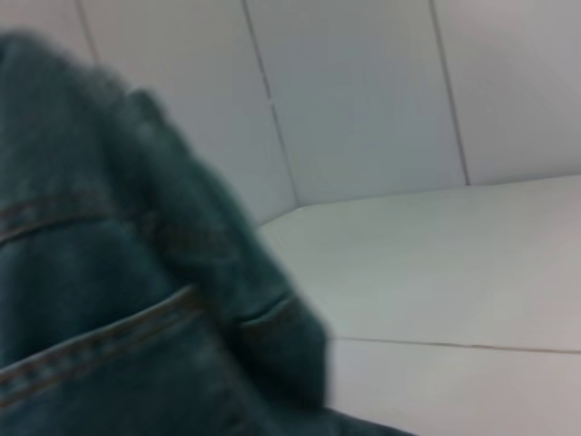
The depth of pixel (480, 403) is 0.346 m.
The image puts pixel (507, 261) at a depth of 0.595 m.
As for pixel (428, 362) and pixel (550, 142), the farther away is pixel (550, 142).
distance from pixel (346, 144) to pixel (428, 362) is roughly 0.706 m
